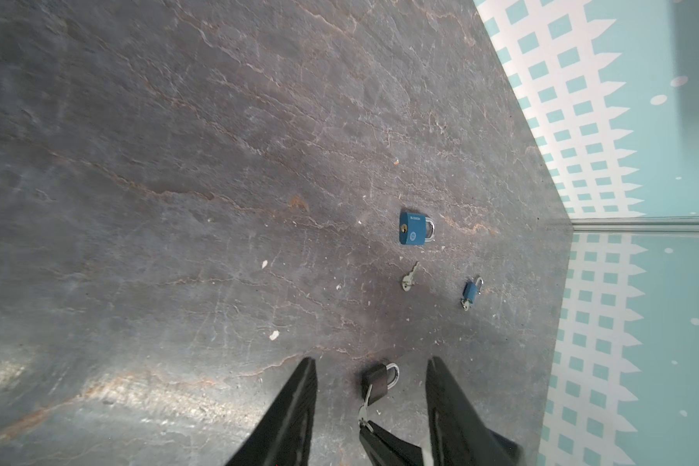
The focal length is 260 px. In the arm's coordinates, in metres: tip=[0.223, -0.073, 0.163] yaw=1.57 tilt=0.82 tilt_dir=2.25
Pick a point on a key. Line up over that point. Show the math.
Key: at (407, 282)
Going straight down, the gripper lands at: (245, 293)
Offset right in the picture ~ 0.192 m
Offset up in the picture ~ -0.015 m (measured parallel to the ground, though from here the point appears above the landing spot)
Picture right, in the arm's axes = (cos(yaw), sin(yaw)) = (cos(1.57), sin(1.57)) = (0.001, 1.000)
Picture up, in the arm's axes = (-sin(yaw), cos(yaw)) = (-1.000, 0.001)
Move = offset right * picture right + offset up * picture up = 0.192 * (0.001, 1.000) + (-0.015) * (-1.000, 0.001) = (0.015, 0.192) m
Goal = tip + move = (0.223, -0.073) + (0.015, 0.192) = (0.238, 0.119) m
Distance to move = sqrt(0.015**2 + 0.192**2) = 0.193 m
Lined up before moving (within 0.02 m)? 0.193 >= 0.02, so no
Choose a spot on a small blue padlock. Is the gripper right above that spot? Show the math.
Small blue padlock: at (472, 290)
Going straight down, the gripper lands at: (245, 293)
Offset right in the picture ~ 0.337 m
Offset up in the picture ~ -0.044 m
Picture right, in the arm's axes = (cos(yaw), sin(yaw)) = (cos(1.57), sin(1.57)) = (0.001, 1.000)
Picture up, in the arm's axes = (-sin(yaw), cos(yaw)) = (-1.000, 0.001)
Move = offset right * picture right + offset up * picture up = 0.337 * (0.001, 1.000) + (-0.044) * (-1.000, 0.001) = (0.044, 0.337) m
Goal = tip + move = (0.223, -0.073) + (0.044, 0.337) = (0.267, 0.264) m
Distance to move = sqrt(0.044**2 + 0.337**2) = 0.340 m
Lined up (within 0.02 m)? 0.340 >= 0.02, so no
